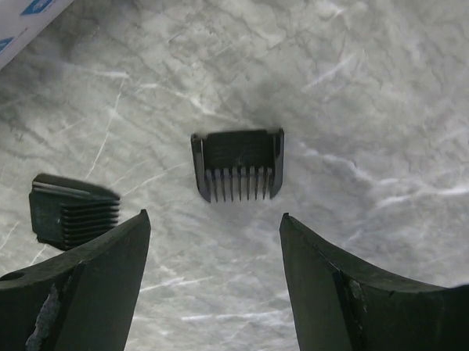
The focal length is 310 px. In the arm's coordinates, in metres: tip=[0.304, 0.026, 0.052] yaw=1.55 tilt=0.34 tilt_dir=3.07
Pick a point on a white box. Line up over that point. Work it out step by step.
White box: at (1, 25)
Going straight down, the gripper lands at: (215, 184)
Offset right in the picture ~ -0.067 m
Offset up in the picture ~ 0.087 m
Picture right, in the arm's axes = (cos(yaw), sin(yaw)) = (cos(1.55), sin(1.55)) = (0.021, 1.000)
Picture up, in the arm's axes = (-sin(yaw), cos(yaw)) = (-1.000, 0.021)
Move = offset right * picture right + offset up * picture up = -0.067 * (0.021, 1.000) + 0.087 * (-1.000, 0.021) = (-0.088, -0.065) m
New position = tip + move = (0.304, 0.026) + (-0.088, -0.065) = (0.216, -0.039) m
Distance to move = sqrt((-0.088)**2 + (-0.065)**2) = 0.109 m
Already lined up (within 0.02 m)? 0.109 >= 0.02, so no
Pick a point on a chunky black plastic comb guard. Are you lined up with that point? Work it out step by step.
Chunky black plastic comb guard: at (239, 162)
Going straight down, the gripper lands at: (215, 184)
Offset right in the picture ~ 0.014 m
Offset up in the picture ~ 0.014 m
Picture right, in the arm's axes = (cos(yaw), sin(yaw)) = (cos(1.55), sin(1.55)) = (0.021, 1.000)
Picture up, in the arm's axes = (-sin(yaw), cos(yaw)) = (-1.000, 0.021)
Move = offset right * picture right + offset up * picture up = 0.014 * (0.021, 1.000) + 0.014 * (-1.000, 0.021) = (-0.014, 0.014) m
New position = tip + move = (0.304, 0.026) + (-0.014, 0.014) = (0.290, 0.040) m
Distance to move = sqrt((-0.014)**2 + 0.014**2) = 0.01980 m
Lined up (within 0.02 m)? 0.01980 < 0.02, so yes
